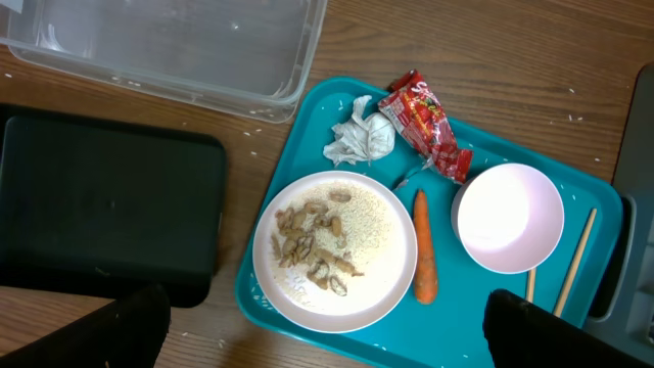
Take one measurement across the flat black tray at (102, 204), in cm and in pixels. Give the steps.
Real span ≈ 19.8 cm
Edge pixels: (97, 296), (119, 122)
Span in the image = √((119 − 97)² + (296 − 122)²) = 175 px
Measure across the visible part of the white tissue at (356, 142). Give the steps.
Real span ≈ 7.5 cm
Edge pixels: (337, 165), (382, 115)
Span in the image = √((382 − 337)² + (165 − 115)²) = 67 px
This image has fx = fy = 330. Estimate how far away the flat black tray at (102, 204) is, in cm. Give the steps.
Depth = focal length × real span ÷ span in the image = 330 × 19.8 ÷ 175 = 37.3 cm
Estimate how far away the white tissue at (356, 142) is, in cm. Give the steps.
Depth = focal length × real span ÷ span in the image = 330 × 7.5 ÷ 67 = 36.9 cm
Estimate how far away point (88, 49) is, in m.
0.369
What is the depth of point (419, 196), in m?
0.385
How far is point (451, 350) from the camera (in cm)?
40.9
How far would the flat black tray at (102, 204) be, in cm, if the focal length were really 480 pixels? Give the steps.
Depth = focal length × real span ÷ span in the image = 480 × 19.8 ÷ 175 = 54.3 cm
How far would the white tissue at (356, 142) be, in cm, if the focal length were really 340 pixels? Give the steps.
Depth = focal length × real span ÷ span in the image = 340 × 7.5 ÷ 67 = 38.1 cm
